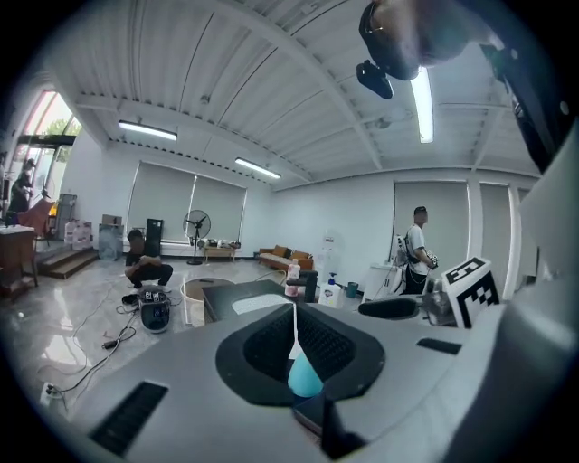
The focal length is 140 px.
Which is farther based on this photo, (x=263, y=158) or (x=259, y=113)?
(x=263, y=158)

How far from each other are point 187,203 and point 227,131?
7.763ft

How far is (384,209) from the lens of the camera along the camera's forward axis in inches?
96.62

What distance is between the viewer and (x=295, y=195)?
4172 mm

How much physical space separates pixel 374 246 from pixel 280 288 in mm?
2455

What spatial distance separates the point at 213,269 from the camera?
302.2 centimetres

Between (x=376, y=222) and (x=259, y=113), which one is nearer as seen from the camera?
(x=259, y=113)

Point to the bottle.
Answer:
[305, 379]

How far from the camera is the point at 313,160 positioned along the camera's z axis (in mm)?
2844

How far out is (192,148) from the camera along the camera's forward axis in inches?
102.16

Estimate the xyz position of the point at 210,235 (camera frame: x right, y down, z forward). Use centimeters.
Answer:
(-243.1, 9.6, 377.3)

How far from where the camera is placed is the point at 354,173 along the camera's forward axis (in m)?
2.72

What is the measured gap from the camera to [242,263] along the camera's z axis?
3.96 meters

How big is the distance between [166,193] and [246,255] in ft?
10.09

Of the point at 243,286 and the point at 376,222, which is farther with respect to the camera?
the point at 376,222

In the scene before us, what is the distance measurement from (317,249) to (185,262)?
11.246 ft

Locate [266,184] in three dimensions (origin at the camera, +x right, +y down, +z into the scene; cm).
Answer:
(-90.4, -179.0, 483.3)

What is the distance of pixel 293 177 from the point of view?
400.9 cm
